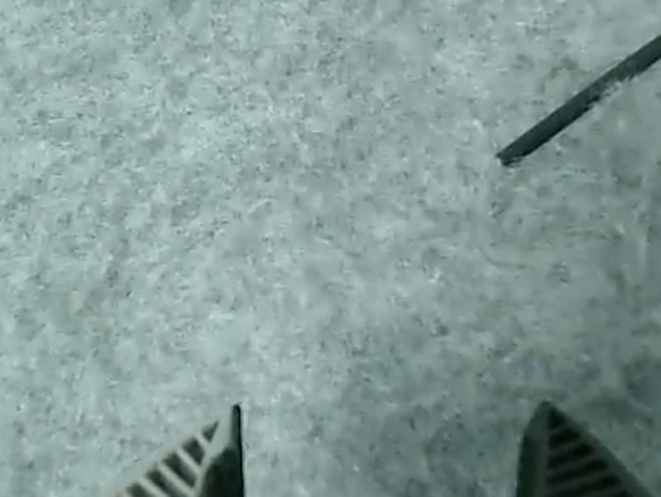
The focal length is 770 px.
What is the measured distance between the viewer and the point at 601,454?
0.110 meters

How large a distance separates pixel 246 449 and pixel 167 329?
0.123 feet

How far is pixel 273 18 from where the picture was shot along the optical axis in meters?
0.223

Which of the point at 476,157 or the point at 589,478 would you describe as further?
the point at 476,157

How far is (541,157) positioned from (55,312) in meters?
0.128

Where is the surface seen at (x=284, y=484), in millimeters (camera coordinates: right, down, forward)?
(-10, 52, 169)

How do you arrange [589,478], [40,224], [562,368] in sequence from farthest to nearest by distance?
[40,224], [562,368], [589,478]

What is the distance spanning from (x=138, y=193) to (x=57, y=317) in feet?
0.128

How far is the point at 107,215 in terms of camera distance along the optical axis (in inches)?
8.23

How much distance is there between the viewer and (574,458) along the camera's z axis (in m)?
0.110

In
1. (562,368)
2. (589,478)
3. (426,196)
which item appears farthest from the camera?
(426,196)

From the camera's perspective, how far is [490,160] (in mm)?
189

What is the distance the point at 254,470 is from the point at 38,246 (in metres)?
0.089

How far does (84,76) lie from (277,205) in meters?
0.077

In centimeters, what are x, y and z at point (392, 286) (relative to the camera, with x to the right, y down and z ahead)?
(1.5, 0.9, 18.2)

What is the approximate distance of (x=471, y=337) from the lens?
0.567 feet

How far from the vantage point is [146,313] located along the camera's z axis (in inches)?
7.64

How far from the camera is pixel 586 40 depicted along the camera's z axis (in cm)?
19.7

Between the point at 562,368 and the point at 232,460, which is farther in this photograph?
the point at 562,368

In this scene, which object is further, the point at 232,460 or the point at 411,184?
the point at 411,184

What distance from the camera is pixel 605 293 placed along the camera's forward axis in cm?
17.0

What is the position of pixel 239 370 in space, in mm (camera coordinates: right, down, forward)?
(-22, 29, 182)

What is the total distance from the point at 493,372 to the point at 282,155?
0.078 metres
